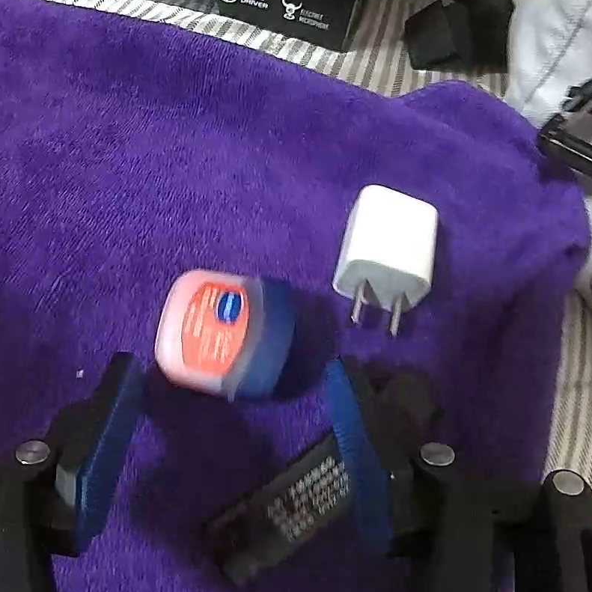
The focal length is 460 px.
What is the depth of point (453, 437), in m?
0.124
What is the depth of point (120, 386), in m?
0.101
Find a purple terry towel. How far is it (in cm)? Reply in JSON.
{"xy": [114, 155], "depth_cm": 17.1}
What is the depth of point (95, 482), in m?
0.075
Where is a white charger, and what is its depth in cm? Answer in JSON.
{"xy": [385, 263], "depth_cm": 12.8}
